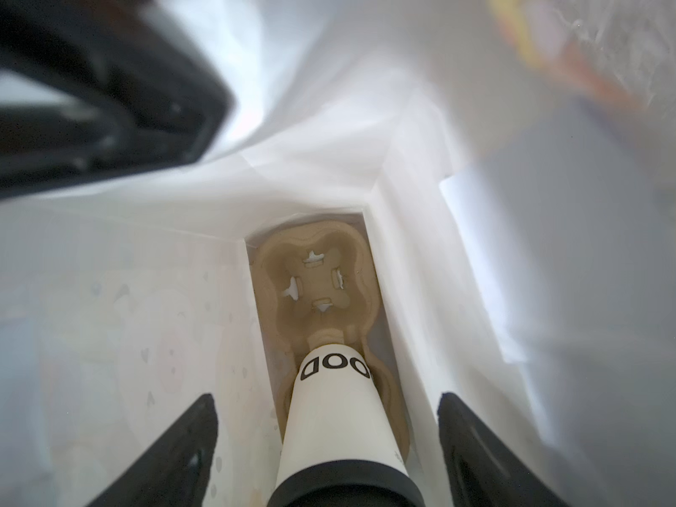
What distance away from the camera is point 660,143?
11.69 inches

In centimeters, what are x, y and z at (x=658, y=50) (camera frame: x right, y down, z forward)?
(32.2, -19.1, 29.4)

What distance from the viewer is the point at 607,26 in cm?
29.2

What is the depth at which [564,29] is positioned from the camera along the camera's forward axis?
29.1 cm

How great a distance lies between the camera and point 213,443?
0.095 meters

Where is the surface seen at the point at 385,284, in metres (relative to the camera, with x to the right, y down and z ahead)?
(0.037, 0.023, 0.231)

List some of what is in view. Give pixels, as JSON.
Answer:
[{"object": "brown pulp carrier", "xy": [317, 263]}, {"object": "takeout coffee", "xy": [334, 421]}]

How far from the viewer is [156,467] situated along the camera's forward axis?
66 millimetres

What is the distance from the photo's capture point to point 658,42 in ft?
0.964

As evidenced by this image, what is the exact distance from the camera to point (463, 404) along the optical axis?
0.295 ft

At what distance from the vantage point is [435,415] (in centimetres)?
21.4
